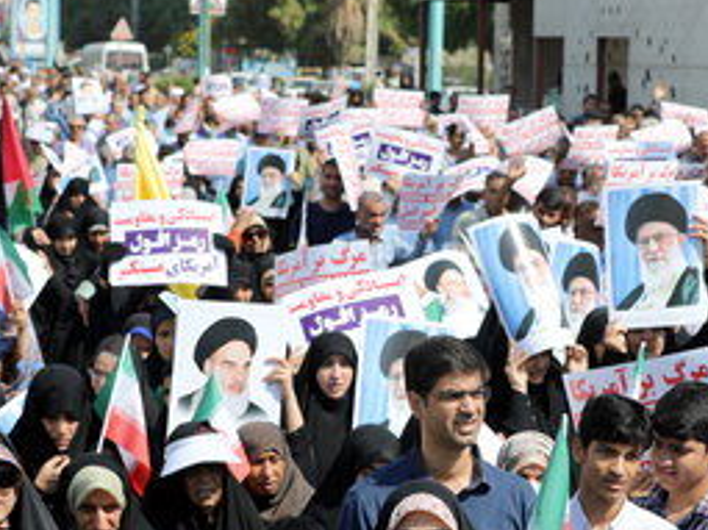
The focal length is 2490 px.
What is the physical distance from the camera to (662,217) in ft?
34.6

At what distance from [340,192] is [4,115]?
243 centimetres

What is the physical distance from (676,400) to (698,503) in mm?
268

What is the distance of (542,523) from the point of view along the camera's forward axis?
5.14 m

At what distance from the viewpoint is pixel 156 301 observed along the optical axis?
447 inches

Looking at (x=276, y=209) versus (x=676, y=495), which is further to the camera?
(x=276, y=209)

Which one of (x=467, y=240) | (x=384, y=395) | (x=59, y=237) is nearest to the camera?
(x=384, y=395)

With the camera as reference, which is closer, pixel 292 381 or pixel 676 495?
pixel 676 495

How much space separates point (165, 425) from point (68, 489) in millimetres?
1973

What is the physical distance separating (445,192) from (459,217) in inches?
53.2

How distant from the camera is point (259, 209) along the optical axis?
16909 millimetres

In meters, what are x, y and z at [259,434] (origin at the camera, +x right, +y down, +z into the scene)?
(-0.28, 0.50, 7.39)

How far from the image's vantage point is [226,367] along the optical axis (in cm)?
845

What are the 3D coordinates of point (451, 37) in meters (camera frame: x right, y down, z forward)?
(2.76, -6.46, 70.98)

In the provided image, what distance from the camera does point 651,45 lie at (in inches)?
1322

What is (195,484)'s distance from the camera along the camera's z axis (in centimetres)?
689

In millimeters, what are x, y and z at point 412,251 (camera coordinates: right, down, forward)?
(327, -78, 14001)

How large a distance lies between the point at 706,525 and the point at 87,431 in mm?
3018

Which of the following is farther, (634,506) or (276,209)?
(276,209)

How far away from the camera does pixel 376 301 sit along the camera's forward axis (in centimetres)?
936

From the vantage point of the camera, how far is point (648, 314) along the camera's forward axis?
32.9 ft

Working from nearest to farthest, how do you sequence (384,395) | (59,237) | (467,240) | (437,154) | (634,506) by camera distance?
(634,506) < (384,395) < (467,240) < (59,237) < (437,154)

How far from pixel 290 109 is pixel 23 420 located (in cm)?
1383
